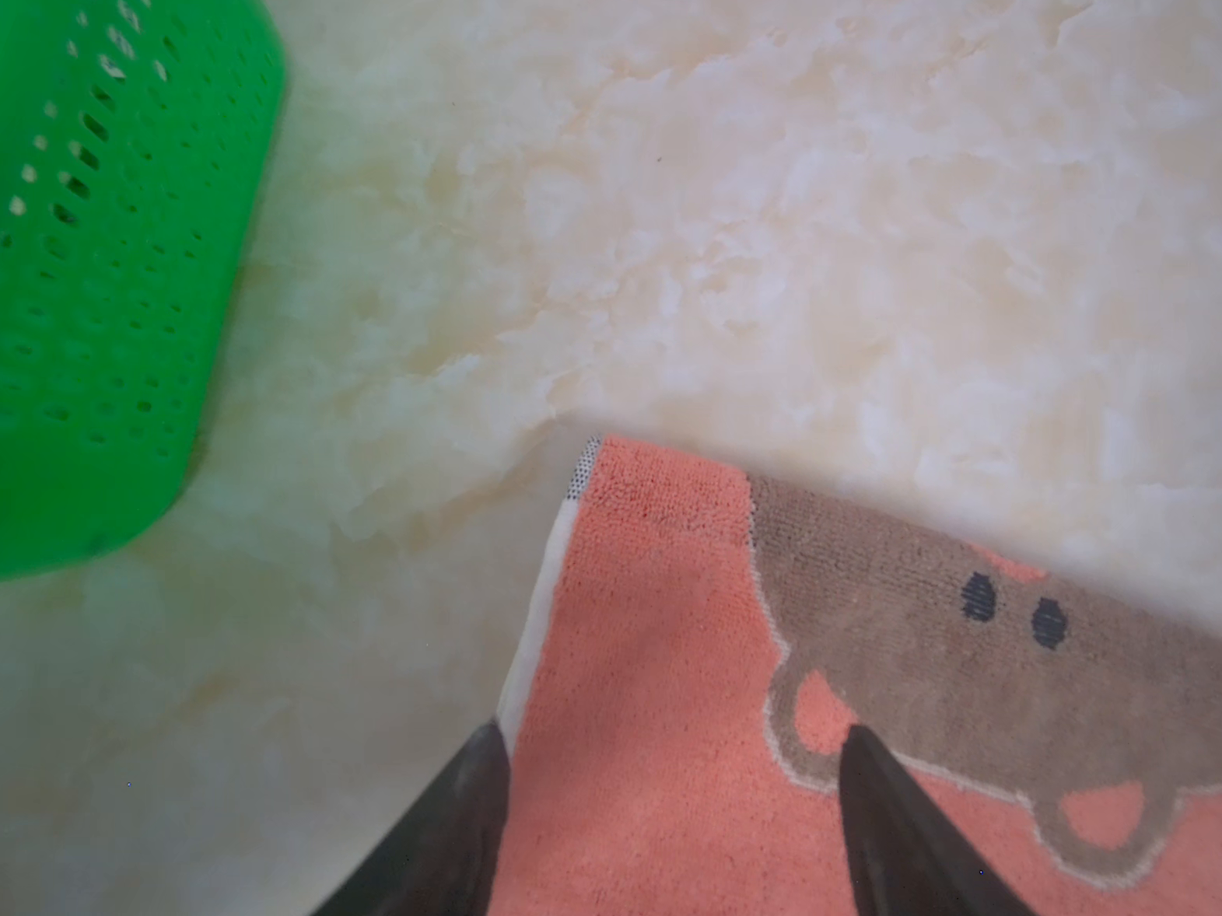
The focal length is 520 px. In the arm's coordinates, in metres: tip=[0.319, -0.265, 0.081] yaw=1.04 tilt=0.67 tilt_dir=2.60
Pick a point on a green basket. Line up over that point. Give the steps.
Green basket: at (109, 96)
Where the gripper would land: (661, 693)
Offset right in the picture ≈ -0.133 m
Offset up in the picture ≈ 0.135 m
Picture right, in the arm's axes = (cos(yaw), sin(yaw)) = (cos(1.04), sin(1.04)) = (0.506, 0.862)
Picture up, in the arm's axes = (-sin(yaw), cos(yaw)) = (-0.862, 0.506)
Move = offset right * picture right + offset up * picture up = -0.133 * (0.506, 0.862) + 0.135 * (-0.862, 0.506) = (-0.184, -0.046) m
Target = tip + move = (0.319, -0.265) + (-0.184, -0.046) = (0.135, -0.311) m
Length of the move = sqrt((-0.184)^2 + (-0.046)^2) = 0.190 m
Lined up before moving (within 0.02 m)? 0.190 >= 0.02, so no
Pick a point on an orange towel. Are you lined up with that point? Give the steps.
Orange towel: at (1162, 780)
Where the gripper would land: (661, 693)
Offset right in the picture ≈ 0.135 m
Offset up in the picture ≈ -0.021 m
Picture right, in the arm's axes = (cos(yaw), sin(yaw)) = (cos(1.04), sin(1.04)) = (0.506, 0.862)
Picture up, in the arm's axes = (-sin(yaw), cos(yaw)) = (-0.862, 0.506)
Move = offset right * picture right + offset up * picture up = 0.135 * (0.506, 0.862) + (-0.021) * (-0.862, 0.506) = (0.086, 0.106) m
Target = tip + move = (0.319, -0.265) + (0.086, 0.106) = (0.405, -0.159) m
Length of the move = sqrt(0.086^2 + 0.106^2) = 0.136 m
Lined up (within 0.02 m)? 0.136 >= 0.02, so no
